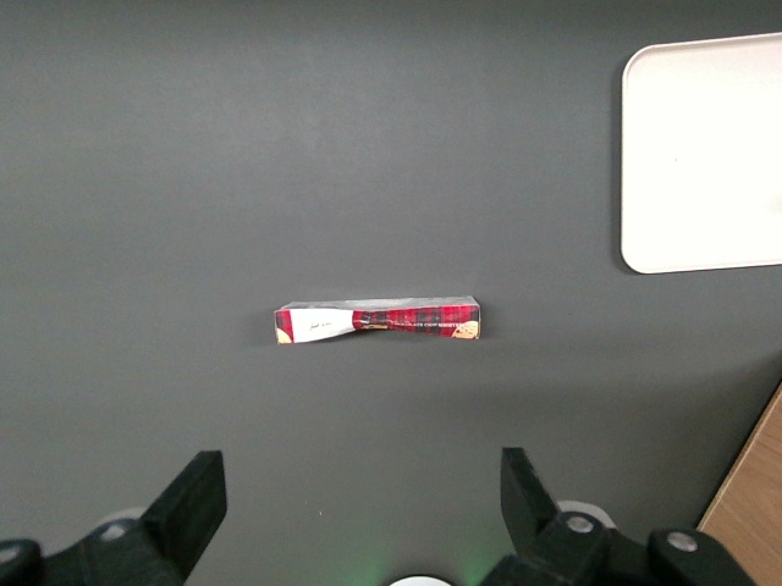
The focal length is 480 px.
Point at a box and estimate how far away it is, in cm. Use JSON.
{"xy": [376, 322], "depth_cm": 53.2}
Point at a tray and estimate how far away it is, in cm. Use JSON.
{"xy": [703, 153], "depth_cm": 57.2}
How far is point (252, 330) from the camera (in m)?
0.62
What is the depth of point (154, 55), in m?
0.57
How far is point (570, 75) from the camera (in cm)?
56.4
